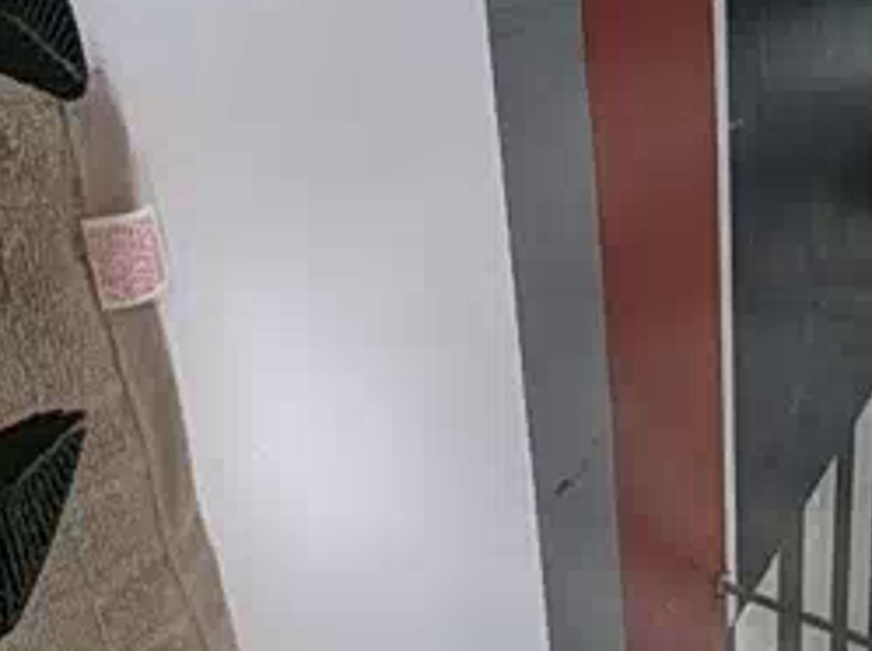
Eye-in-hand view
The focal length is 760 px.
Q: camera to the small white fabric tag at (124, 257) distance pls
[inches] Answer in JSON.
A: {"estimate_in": 8.5}
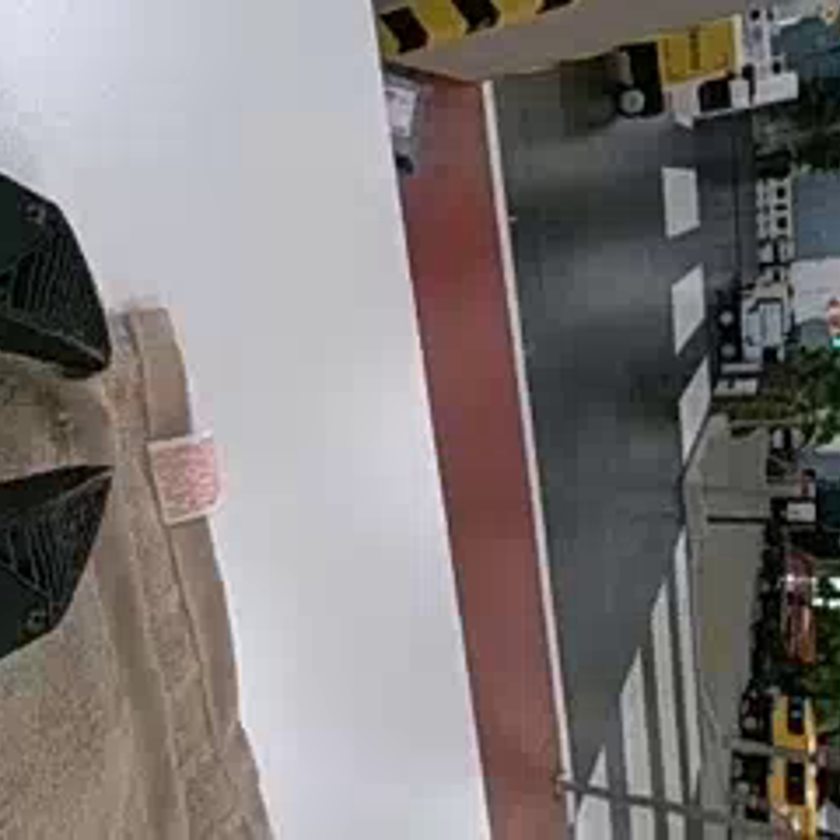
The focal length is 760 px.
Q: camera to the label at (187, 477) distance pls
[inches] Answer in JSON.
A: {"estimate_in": 9.6}
